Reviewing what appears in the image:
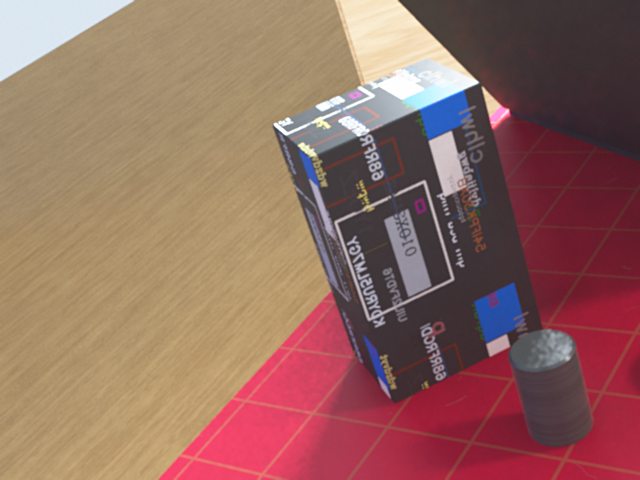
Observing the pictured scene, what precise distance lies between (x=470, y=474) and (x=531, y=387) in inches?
2.31

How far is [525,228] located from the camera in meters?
0.75

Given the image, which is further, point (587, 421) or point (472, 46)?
point (472, 46)

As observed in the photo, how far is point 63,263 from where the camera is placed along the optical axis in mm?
3051

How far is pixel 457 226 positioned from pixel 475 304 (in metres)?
0.05

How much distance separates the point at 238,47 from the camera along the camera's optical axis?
4413 millimetres

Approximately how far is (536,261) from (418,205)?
0.531 ft

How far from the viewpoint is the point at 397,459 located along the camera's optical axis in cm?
57.5

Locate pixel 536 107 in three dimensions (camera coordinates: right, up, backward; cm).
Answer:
(17.4, 10.6, -84.5)

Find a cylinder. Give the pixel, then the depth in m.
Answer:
[551,387], 0.525 m

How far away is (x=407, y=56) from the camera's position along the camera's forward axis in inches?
75.80

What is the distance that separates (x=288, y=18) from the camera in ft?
14.97

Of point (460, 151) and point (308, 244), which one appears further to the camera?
point (308, 244)

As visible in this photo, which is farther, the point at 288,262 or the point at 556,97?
the point at 288,262

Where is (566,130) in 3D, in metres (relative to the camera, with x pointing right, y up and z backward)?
(0.198, 0.088, -0.845)

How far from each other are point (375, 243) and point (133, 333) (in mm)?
2061

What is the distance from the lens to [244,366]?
228.7 cm

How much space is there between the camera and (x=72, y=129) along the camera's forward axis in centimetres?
413.4
